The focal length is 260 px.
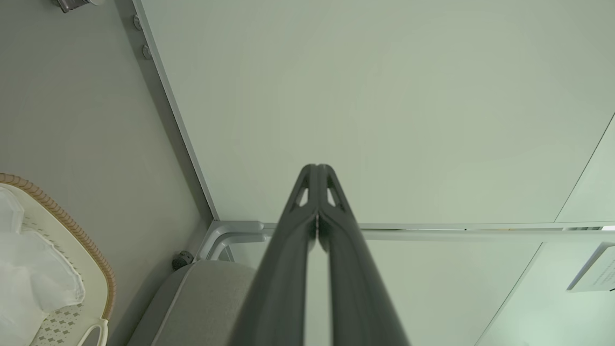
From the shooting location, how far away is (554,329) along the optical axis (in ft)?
3.935

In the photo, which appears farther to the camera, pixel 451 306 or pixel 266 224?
pixel 451 306

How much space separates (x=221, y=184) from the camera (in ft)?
2.800

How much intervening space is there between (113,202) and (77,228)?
0.263 meters

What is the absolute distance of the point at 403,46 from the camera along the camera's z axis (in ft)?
1.811

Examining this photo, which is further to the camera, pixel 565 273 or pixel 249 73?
pixel 565 273

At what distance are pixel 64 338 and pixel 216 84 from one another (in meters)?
0.558

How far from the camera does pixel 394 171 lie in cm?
76.5

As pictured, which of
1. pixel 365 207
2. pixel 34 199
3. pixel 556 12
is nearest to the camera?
pixel 34 199

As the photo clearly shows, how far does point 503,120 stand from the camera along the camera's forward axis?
2.060 ft

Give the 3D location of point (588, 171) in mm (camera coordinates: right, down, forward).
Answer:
(778, -2, 688)

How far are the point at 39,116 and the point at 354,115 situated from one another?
63.4 cm

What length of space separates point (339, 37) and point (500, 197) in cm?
67.7

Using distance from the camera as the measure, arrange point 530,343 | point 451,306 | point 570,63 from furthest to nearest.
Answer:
point 530,343, point 451,306, point 570,63

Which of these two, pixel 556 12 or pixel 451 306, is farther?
pixel 451 306

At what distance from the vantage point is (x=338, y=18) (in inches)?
20.96

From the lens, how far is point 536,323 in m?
1.181

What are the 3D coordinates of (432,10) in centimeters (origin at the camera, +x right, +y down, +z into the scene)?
(25.2, -32.8, 50.3)

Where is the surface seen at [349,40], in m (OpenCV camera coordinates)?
(0.092, -0.291, 0.557)

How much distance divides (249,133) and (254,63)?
19.5 centimetres

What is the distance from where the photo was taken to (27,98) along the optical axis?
0.408m

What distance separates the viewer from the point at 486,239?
878 millimetres

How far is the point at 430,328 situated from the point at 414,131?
42.95 inches
